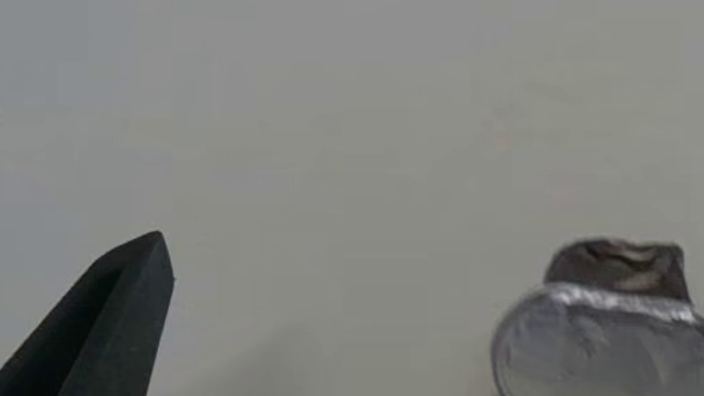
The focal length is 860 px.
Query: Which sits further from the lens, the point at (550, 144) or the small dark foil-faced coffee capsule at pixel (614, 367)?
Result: the point at (550, 144)
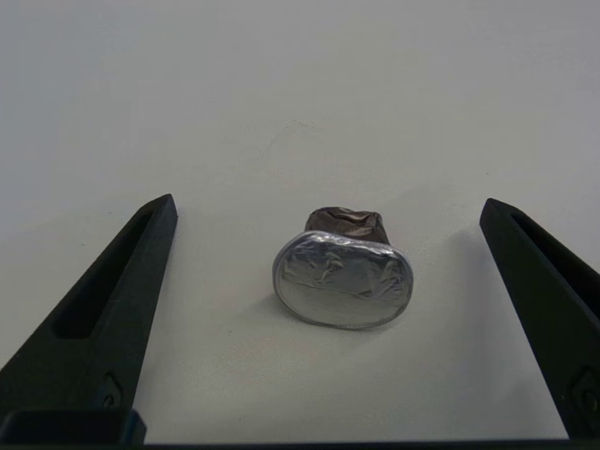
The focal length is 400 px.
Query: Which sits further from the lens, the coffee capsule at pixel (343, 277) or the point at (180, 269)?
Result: the point at (180, 269)
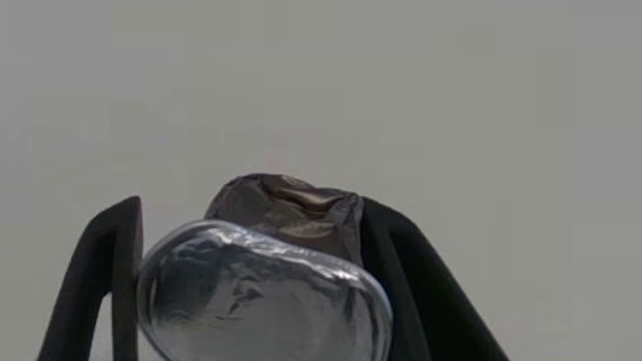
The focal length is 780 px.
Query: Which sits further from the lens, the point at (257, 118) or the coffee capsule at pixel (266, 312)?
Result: the point at (257, 118)
